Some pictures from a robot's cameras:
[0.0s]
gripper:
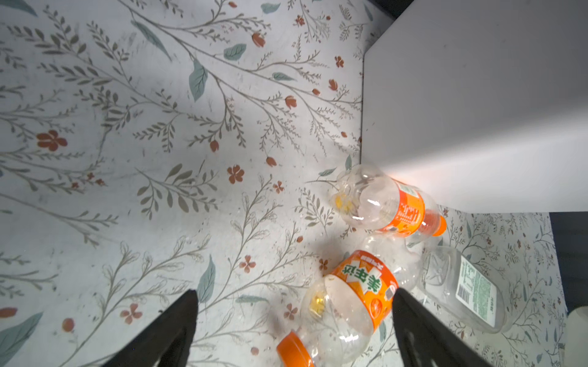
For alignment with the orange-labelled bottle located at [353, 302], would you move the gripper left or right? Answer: Right
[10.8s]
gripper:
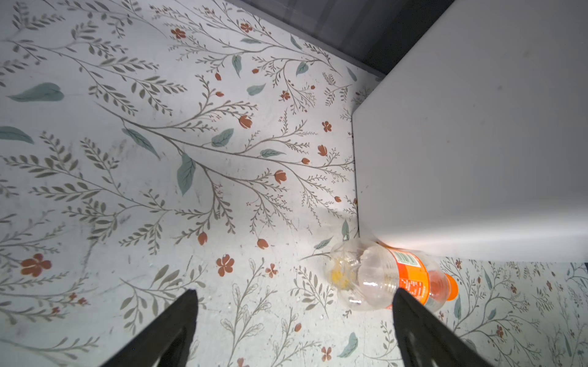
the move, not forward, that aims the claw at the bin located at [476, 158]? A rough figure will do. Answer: Right: 5 inches and up: 1 inch
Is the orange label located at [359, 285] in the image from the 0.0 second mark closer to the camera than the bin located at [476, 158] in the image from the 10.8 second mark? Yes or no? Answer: No
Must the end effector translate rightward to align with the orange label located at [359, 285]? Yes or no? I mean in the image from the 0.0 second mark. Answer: Yes
